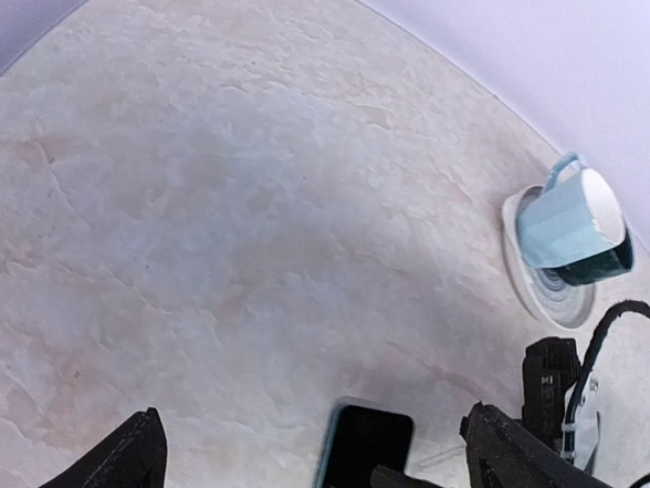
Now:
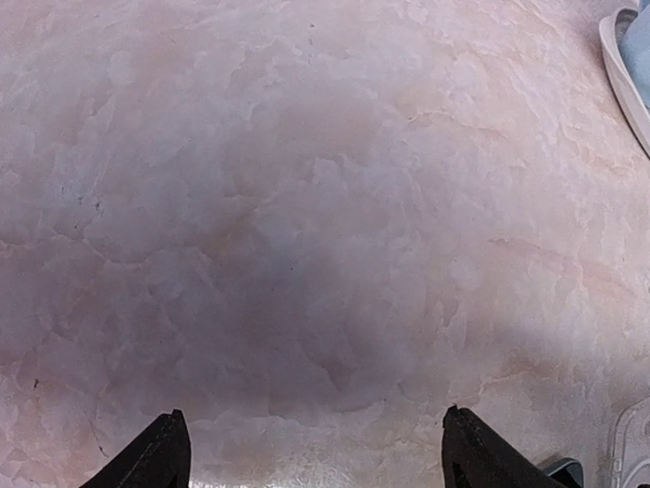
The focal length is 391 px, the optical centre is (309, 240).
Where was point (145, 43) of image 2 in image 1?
[194, 159]
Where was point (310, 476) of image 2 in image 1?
[253, 466]
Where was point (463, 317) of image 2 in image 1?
[361, 384]
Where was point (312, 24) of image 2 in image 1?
[304, 177]
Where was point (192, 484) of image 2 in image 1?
[177, 460]
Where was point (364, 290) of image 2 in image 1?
[303, 357]
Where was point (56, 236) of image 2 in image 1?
[113, 278]
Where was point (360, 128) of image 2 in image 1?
[320, 258]
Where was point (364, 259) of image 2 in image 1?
[306, 338]
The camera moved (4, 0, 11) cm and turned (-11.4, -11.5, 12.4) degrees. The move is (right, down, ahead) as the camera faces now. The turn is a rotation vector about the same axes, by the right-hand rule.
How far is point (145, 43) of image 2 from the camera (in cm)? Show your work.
Same point in image 1: (194, 159)
Lens distortion: too large to triangulate
Estimated depth ~ 18.5 cm
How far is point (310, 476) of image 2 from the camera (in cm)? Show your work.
Same point in image 1: (253, 466)
Lens distortion: too large to triangulate
Estimated depth ~ 15.2 cm
